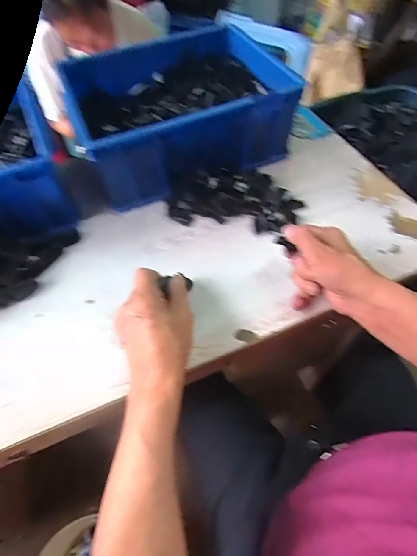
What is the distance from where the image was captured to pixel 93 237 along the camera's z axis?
0.50 m

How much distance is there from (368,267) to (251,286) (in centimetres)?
14.9

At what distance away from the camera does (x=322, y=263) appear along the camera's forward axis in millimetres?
354

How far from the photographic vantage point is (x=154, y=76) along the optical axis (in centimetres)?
60.7

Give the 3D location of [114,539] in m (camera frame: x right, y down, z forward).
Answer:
(-0.076, 0.212, 0.264)

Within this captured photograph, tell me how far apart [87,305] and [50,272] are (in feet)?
0.26

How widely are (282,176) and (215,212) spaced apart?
0.14m

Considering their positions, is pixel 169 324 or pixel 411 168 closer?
pixel 169 324

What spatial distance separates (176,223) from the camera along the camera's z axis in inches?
19.93

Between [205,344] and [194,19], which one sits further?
[194,19]

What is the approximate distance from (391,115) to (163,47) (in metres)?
0.56

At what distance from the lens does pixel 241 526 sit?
0.41m

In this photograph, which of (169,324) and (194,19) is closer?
(169,324)

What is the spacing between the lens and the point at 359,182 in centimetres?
54.2

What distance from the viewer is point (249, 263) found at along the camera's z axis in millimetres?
467

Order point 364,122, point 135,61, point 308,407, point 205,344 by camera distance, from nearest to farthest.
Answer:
point 205,344
point 135,61
point 364,122
point 308,407

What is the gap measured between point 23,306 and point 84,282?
0.271 feet

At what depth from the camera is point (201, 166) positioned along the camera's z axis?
0.50 m

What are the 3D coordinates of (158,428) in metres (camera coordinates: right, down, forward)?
(-0.046, 0.138, 0.298)

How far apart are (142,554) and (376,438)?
0.870ft

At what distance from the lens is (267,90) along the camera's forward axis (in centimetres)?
55.5

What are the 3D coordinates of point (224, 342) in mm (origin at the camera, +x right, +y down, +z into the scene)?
(20, 79, 398)

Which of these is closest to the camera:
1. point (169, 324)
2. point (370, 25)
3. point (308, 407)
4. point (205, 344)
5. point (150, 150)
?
point (169, 324)
